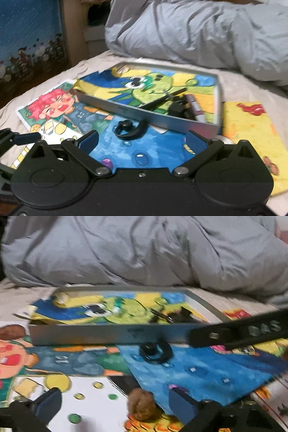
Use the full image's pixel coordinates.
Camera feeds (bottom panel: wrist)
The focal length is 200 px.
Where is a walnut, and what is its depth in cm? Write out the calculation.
Location: (142, 403)
Edge pixels: (128, 411), (154, 399)
Apparent size = √((154 - 128)² + (411 - 399)²) = 29 px
Physical size ≈ 2.6 cm
Depth = focal length · physical size / apparent size = 200 · 2.6 / 29 = 17.9 cm
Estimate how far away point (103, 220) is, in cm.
68.8
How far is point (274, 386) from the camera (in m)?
0.206
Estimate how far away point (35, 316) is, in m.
0.277
